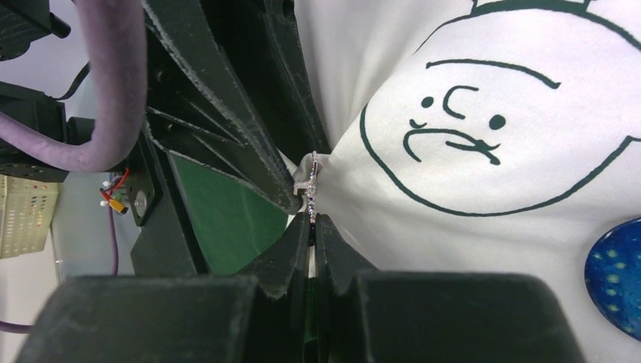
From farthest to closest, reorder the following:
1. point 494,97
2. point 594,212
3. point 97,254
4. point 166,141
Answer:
1. point 97,254
2. point 166,141
3. point 494,97
4. point 594,212

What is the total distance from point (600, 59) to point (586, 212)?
5.3 cm

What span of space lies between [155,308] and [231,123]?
10.7cm

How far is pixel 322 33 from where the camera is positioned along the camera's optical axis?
0.20m

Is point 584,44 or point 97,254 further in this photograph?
point 97,254

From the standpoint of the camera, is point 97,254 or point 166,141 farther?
point 97,254

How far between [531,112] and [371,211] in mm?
79

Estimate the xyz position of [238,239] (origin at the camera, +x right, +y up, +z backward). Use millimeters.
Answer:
(-62, -46, -256)

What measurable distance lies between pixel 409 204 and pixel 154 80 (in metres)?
0.12

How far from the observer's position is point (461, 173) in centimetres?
14.0

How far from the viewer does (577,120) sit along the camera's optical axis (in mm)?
117

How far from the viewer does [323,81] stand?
19.9cm

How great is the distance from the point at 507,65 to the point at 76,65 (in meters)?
0.69

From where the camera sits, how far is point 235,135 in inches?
5.62

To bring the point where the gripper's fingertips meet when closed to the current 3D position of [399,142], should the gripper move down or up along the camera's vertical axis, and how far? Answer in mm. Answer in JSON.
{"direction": "up", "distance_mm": 35}

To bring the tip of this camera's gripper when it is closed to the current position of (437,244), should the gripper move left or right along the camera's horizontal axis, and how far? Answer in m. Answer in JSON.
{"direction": "right", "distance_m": 0.057}

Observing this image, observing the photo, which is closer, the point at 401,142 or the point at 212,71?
the point at 212,71

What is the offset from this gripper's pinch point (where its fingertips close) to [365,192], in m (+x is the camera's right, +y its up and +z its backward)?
(0.026, 0.013, -0.007)

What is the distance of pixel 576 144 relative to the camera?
0.12 m

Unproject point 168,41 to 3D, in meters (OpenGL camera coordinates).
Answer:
(-0.051, 0.047, -0.110)

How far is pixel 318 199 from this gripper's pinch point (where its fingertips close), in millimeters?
24

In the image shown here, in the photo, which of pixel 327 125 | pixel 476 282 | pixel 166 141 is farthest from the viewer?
pixel 327 125

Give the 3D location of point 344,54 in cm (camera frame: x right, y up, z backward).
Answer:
(1.5, 7.3, -18.9)

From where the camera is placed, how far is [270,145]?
5.38 inches

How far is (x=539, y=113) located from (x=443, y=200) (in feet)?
0.16

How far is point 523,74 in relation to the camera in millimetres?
128

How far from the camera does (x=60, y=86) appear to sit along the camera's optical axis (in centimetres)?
58.9
